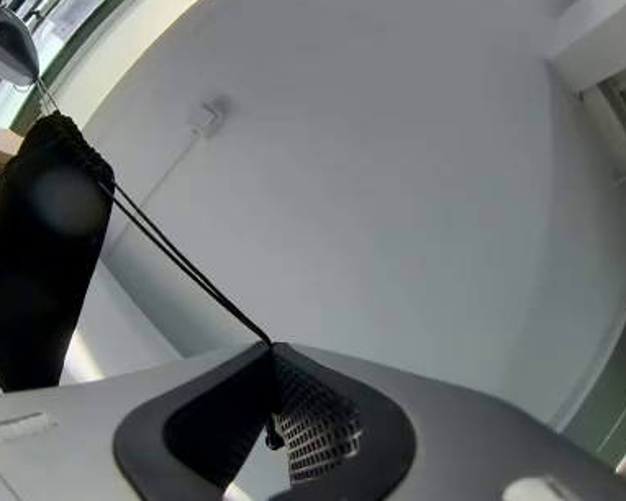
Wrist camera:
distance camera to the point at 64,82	824 mm
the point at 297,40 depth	625 mm
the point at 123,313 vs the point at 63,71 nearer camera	The point at 123,313
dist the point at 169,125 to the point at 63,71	1272 mm
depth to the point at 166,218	654 mm
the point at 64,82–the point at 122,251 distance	1364 mm
